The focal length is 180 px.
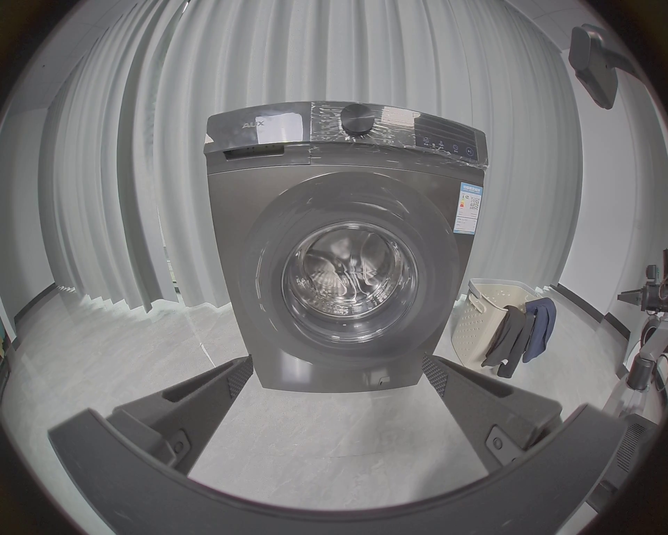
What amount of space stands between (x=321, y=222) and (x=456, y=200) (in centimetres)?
28.0

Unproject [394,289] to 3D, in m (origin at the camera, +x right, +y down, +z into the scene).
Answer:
(0.144, 0.055, 0.417)

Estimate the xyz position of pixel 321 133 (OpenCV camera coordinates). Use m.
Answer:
(-0.019, -0.226, 0.264)

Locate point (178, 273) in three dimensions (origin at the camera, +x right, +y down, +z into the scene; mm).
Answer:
(-944, 43, 896)

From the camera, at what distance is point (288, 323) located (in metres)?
0.41

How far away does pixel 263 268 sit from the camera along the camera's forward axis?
346 millimetres

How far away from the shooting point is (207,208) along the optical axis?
2.637 feet

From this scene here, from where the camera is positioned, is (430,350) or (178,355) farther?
(178,355)

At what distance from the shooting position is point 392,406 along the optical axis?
529 millimetres

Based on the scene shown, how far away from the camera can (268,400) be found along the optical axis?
1.781ft

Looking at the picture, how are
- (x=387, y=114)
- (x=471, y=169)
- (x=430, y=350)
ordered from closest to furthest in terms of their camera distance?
(x=387, y=114), (x=471, y=169), (x=430, y=350)

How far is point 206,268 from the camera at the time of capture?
0.89m

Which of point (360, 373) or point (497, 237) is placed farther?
point (497, 237)

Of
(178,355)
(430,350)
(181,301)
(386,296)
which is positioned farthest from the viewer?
(181,301)

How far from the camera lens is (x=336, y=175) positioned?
10.68 inches

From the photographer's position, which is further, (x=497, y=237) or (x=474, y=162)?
(x=497, y=237)

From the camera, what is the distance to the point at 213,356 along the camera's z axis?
2.255 ft

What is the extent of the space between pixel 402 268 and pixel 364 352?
0.771ft

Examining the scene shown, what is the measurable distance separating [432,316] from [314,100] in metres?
0.51

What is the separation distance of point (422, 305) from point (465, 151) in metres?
0.34

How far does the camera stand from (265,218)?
29.9cm

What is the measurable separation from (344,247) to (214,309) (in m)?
1.04

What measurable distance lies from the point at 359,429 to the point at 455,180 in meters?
0.73
